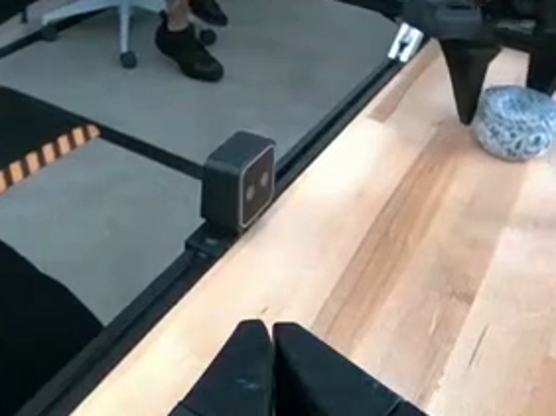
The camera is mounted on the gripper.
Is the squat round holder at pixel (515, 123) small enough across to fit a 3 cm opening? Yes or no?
no
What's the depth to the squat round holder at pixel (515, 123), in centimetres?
48.6 cm
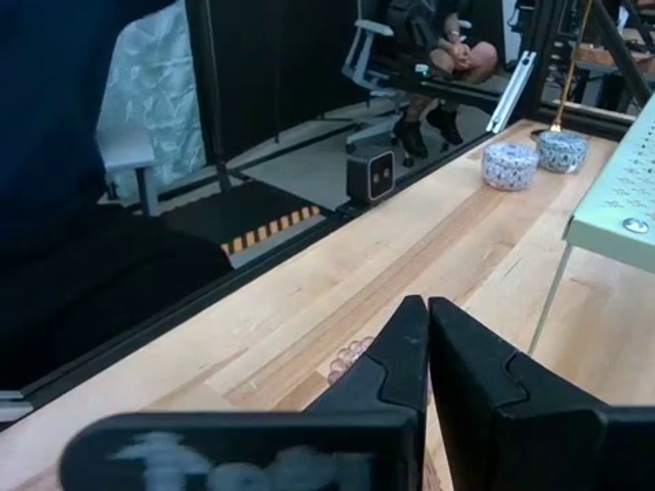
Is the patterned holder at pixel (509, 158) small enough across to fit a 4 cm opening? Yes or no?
no
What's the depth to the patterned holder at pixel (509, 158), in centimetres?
49.0 cm
